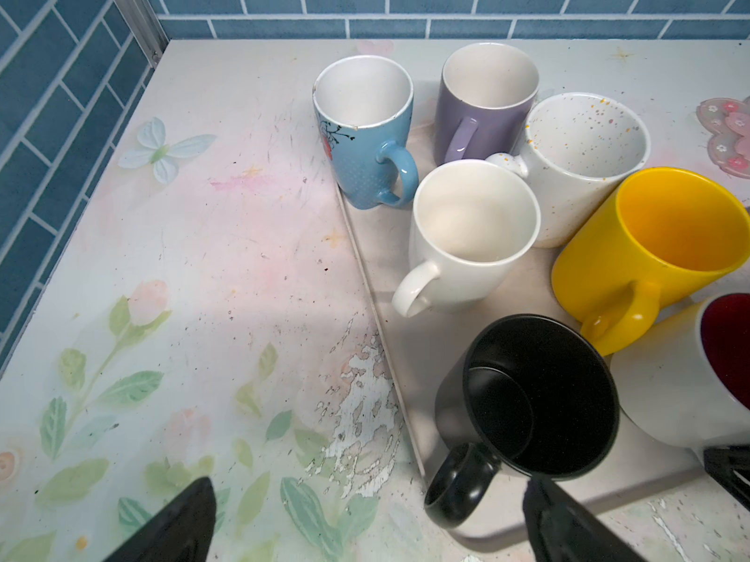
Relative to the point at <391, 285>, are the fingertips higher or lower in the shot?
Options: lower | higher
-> lower
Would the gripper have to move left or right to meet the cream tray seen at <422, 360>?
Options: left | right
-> right
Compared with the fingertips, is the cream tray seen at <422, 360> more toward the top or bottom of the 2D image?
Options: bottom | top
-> top
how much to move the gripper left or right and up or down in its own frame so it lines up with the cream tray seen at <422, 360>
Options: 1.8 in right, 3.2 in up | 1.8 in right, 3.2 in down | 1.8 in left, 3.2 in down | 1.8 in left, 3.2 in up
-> 1.8 in right, 3.2 in down
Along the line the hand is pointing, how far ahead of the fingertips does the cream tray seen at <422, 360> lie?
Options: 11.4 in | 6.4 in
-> 6.4 in
